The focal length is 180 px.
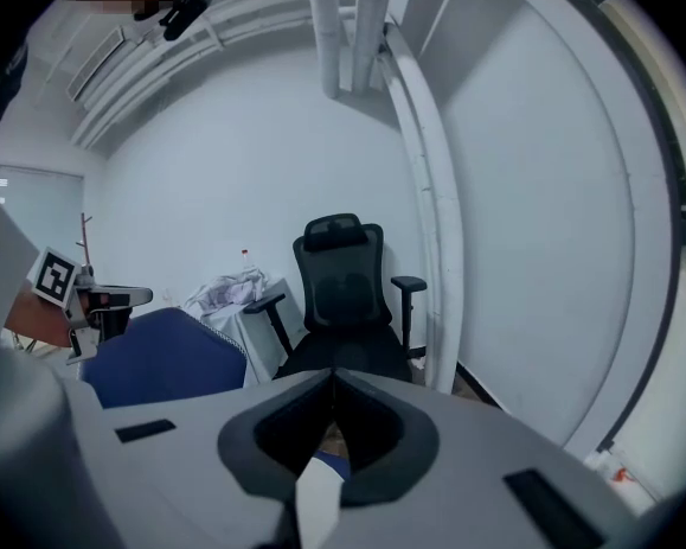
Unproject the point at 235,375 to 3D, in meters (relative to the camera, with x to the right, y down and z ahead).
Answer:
(-0.294, 0.275, 0.403)

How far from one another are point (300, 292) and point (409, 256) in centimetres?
73.3

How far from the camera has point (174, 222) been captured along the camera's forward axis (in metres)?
1.02

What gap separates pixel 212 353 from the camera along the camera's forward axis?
38.4cm

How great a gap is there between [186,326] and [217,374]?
5.94 inches

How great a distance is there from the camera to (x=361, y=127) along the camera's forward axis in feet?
3.26

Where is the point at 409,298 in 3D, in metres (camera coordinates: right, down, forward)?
(0.253, 0.089, 0.659)

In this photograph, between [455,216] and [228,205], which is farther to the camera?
[228,205]

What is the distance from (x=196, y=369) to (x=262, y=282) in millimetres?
418

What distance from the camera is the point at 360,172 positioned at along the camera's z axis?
3.395ft

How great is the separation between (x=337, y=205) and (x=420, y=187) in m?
0.50

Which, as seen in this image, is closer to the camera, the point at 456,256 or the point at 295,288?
the point at 456,256

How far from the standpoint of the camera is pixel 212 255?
1.07 meters

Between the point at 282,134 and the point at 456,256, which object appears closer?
the point at 456,256

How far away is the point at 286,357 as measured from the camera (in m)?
0.80

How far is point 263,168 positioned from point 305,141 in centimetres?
31.9

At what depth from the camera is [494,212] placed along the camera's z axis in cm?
58.6

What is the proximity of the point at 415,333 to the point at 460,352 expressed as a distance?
1.083 feet

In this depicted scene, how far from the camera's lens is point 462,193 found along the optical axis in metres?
0.75

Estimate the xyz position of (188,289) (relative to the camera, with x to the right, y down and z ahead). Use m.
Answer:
(-1.162, 0.107, 1.093)

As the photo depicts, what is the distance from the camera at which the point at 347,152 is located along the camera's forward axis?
1015 millimetres
